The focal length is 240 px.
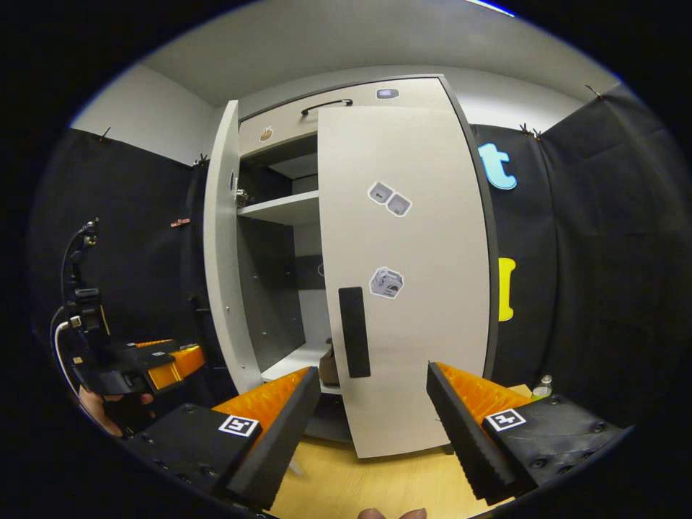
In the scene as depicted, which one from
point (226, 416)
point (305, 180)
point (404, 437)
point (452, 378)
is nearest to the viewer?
point (226, 416)

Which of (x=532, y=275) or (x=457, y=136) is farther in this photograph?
(x=532, y=275)

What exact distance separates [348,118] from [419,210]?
0.715ft

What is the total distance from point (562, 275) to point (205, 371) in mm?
1897

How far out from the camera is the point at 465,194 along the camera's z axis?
0.311m

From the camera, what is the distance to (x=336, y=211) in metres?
0.322

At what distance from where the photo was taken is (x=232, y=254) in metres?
0.416

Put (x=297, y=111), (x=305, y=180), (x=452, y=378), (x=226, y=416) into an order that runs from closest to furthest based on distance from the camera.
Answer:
(x=226, y=416), (x=452, y=378), (x=297, y=111), (x=305, y=180)

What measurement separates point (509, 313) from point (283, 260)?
3.179ft

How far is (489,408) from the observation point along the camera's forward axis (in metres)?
0.066

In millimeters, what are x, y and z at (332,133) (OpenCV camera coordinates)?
(-26, -231, 323)

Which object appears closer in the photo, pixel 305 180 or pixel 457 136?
pixel 457 136

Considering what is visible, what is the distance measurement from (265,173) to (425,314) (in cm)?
56.3

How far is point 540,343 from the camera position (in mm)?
762

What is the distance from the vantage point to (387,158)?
0.318m

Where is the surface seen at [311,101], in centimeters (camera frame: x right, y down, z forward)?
(-9.0, -41.3, 41.2)

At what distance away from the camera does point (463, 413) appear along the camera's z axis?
69mm

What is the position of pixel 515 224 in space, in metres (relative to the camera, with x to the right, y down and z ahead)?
(0.751, -0.185, 0.814)

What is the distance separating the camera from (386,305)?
0.317 meters

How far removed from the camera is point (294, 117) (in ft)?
1.379

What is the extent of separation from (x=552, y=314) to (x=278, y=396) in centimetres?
124.1

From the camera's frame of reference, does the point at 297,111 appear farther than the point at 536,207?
No

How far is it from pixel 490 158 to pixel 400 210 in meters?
0.918
